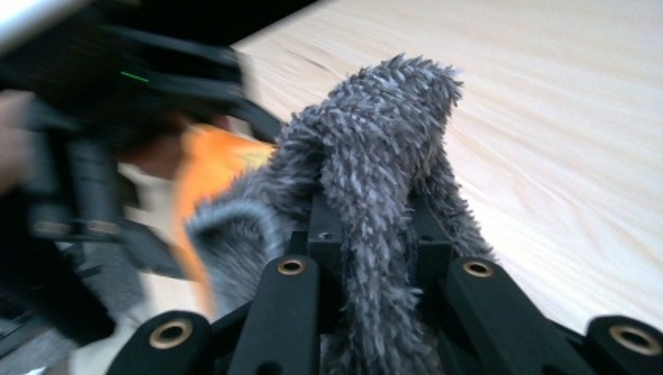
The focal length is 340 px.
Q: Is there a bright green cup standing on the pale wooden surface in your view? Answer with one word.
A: No
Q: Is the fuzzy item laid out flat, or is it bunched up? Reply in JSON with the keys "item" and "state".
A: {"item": "fuzzy item", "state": "bunched up"}
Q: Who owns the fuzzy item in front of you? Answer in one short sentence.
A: I can't tell from the photo who owns it.
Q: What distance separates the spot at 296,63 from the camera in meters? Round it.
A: Roughly 0.45 m.
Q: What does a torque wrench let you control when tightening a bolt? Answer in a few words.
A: How much turning force is applied
